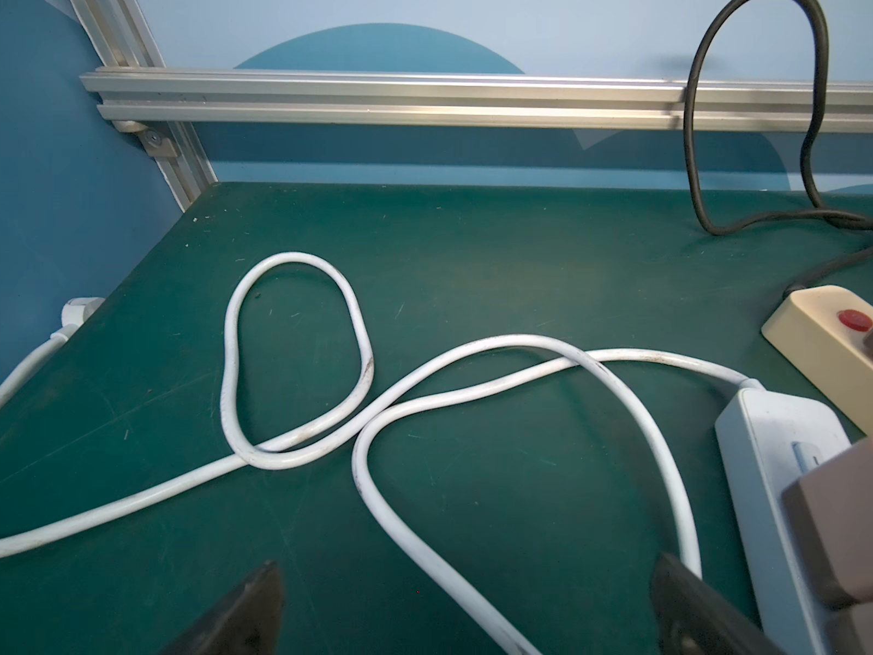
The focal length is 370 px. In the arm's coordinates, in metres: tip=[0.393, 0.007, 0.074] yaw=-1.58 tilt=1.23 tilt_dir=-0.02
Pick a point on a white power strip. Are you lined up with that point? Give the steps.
White power strip: at (770, 442)
Where the gripper would land if it went straight down: (463, 605)
Error right in the image ≈ 0.135 m
Error up in the image ≈ 0.055 m
Image right, in the arm's axes = (cos(yaw), sin(yaw)) = (cos(-1.58), sin(-1.58)) = (-0.009, -1.000)
Image up, in the arm's axes = (-sin(yaw), cos(yaw)) = (1.000, -0.009)
Move = error right * image right + error up * image up = 0.135 * (-0.009, -1.000) + 0.055 * (1.000, -0.009) = (0.054, -0.135) m
Target = tip + move = (0.393, 0.007) + (0.054, -0.135) = (0.447, -0.128) m
Length of the move = sqrt(0.054^2 + (-0.135)^2) = 0.145 m
Lined up (within 0.02 m)? 0.145 >= 0.02, so no
